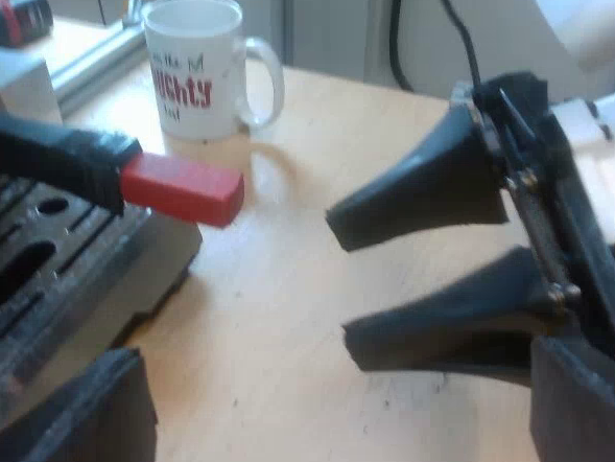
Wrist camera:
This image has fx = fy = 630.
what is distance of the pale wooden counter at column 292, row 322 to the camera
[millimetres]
403 millimetres
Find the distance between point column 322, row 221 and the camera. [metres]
0.482 metres
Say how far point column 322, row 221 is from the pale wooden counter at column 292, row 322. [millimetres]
105 millimetres
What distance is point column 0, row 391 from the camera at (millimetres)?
297 millimetres
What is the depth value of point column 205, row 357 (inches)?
15.0 inches
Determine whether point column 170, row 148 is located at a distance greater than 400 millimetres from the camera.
yes
